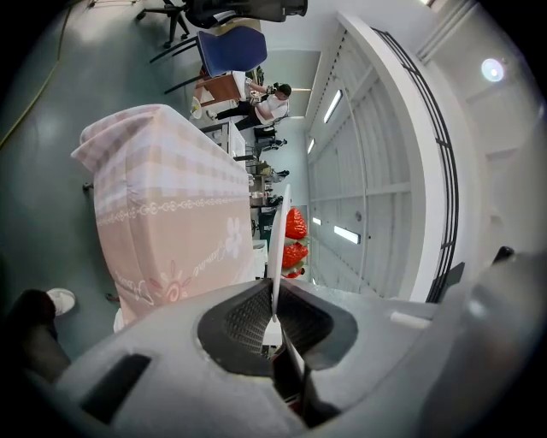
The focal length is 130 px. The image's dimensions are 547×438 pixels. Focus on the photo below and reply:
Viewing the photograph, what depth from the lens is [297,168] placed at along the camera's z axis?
488.6 centimetres

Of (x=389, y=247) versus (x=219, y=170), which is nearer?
(x=219, y=170)

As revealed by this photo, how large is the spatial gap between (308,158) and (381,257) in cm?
424.5

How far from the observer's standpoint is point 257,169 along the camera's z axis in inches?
171.08

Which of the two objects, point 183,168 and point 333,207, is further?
point 333,207

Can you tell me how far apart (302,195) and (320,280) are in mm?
3570

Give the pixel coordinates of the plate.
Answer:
[278,243]

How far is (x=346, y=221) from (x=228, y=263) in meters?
3.443

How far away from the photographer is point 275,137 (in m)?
4.556

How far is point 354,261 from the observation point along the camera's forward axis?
289.8 centimetres

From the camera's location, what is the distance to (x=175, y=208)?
0.711 feet

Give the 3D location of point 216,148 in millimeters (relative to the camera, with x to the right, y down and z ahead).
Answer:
(-188, -225, 378)

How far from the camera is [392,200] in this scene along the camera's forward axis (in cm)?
161.5

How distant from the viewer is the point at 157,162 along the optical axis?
0.166m

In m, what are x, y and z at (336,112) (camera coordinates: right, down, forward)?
(1.665, -2.764, 2.673)

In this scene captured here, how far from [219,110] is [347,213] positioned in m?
3.738

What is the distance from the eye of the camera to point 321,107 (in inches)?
134.84

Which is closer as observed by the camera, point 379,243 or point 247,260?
point 247,260

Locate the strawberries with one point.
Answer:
[294, 227]
